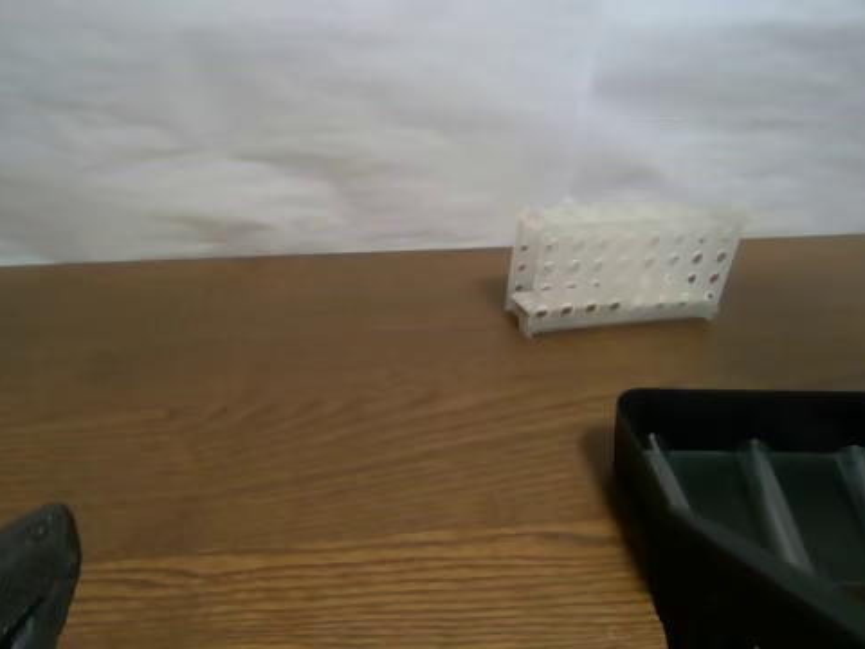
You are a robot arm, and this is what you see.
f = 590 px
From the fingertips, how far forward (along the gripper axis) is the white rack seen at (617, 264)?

38.4 cm.

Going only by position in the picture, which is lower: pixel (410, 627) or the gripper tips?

Pixel (410, 627).

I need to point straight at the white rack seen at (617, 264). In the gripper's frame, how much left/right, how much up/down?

Right 18.4 cm; down 9.1 cm.

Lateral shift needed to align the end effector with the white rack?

Right 18.4 cm.

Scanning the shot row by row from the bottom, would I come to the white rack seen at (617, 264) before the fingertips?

No.

